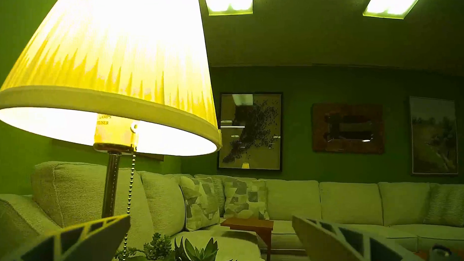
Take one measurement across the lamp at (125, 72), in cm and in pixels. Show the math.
Actual size: about 20.9 cm
Edges: (54, 5), (209, 152)
Size in pixels = sqrt((209 - 54)^2 + (152 - 5)^2) = 214 px
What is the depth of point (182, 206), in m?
1.843
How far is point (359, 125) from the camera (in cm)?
282.6
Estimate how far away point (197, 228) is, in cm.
191.7
